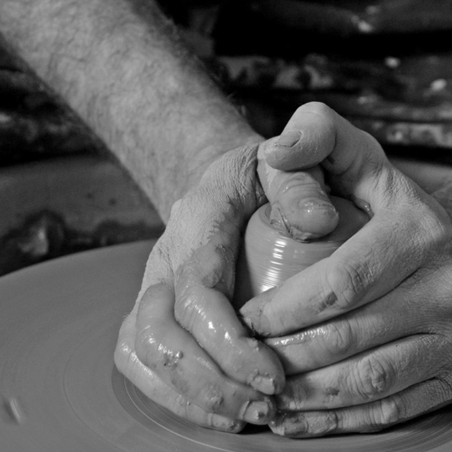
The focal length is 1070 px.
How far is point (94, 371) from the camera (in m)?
0.550
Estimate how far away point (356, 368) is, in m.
0.487
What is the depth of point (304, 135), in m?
0.507
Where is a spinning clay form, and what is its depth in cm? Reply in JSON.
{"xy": [286, 250], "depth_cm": 51.0}
